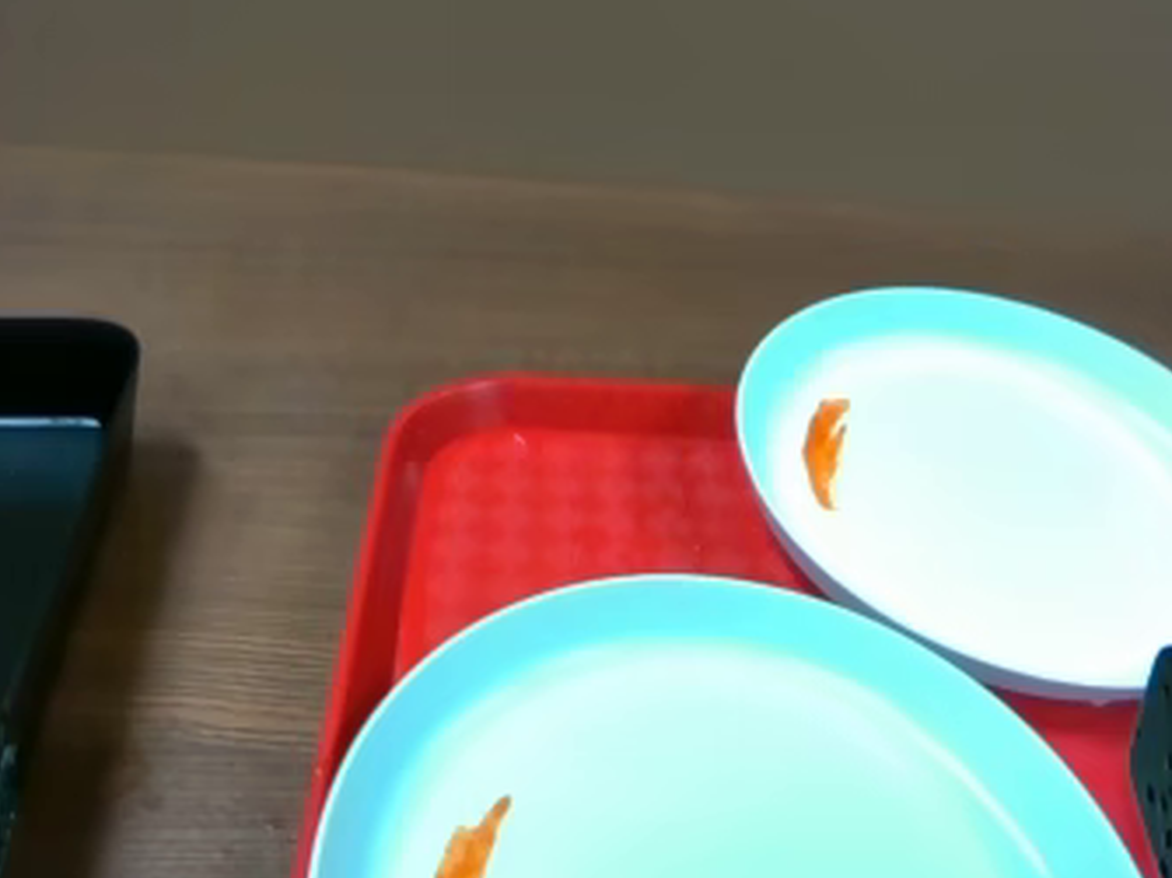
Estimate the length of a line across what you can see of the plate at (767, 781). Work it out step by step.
Real span ≈ 17.4 cm
Opposite edges: (348, 757), (1054, 757)
Span in pixels = 1054 - 348 = 706 px
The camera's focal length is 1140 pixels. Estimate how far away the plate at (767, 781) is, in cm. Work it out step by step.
Depth = focal length · real span / span in pixels = 1140 · 17.4 / 706 = 28.1 cm
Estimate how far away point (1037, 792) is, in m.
0.280
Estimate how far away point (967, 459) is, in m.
0.410
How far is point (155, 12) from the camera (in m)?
0.566
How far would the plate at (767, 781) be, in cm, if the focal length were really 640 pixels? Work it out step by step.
Depth = focal length · real span / span in pixels = 640 · 17.4 / 706 = 15.8 cm
